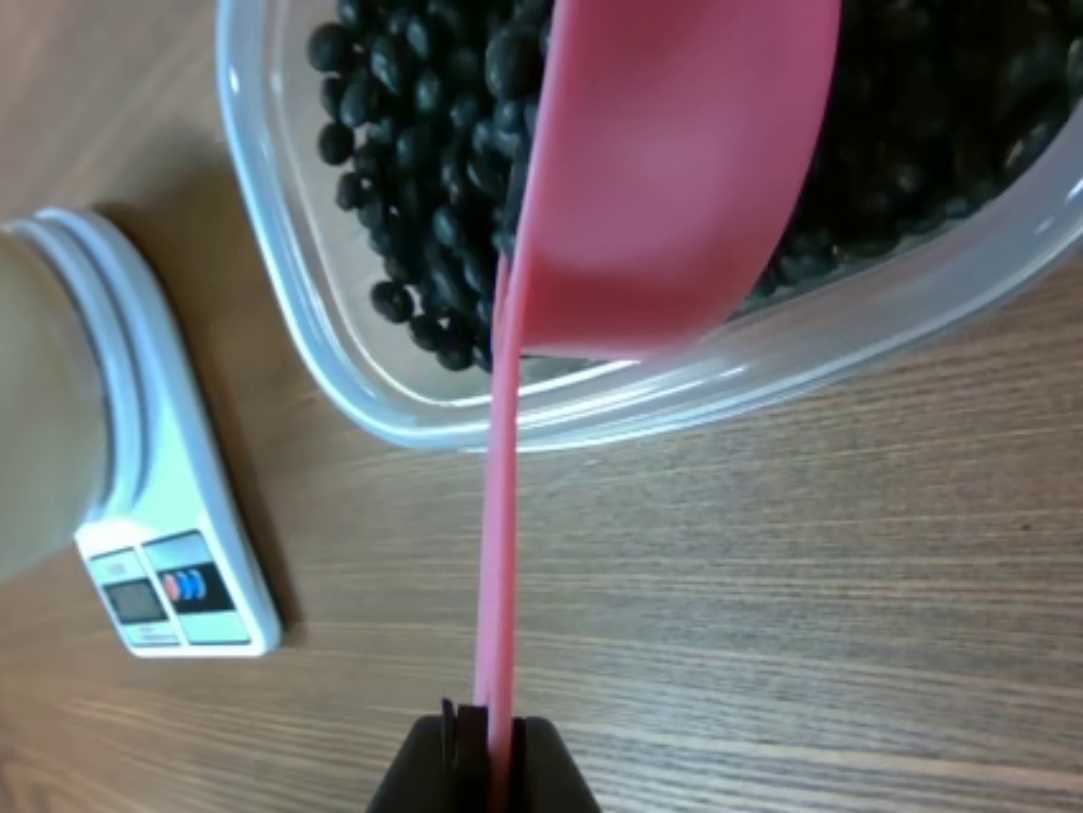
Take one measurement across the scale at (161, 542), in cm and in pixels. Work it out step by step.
Physical size ≈ 21.1 cm
Edge pixels: (48, 212), (204, 656)
Size in the image = √((204 − 48)² + (656 − 212)²) = 471 px
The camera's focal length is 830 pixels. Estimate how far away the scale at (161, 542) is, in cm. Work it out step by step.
Distance from the camera = focal length × physical size / size in the image = 830 × 21.1 / 471 = 37.2 cm
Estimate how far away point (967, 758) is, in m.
0.182
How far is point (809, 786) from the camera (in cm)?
21.0
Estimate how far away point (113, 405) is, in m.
0.336
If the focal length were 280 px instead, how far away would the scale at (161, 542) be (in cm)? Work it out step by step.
Distance from the camera = focal length × physical size / size in the image = 280 × 21.1 / 471 = 12.5 cm
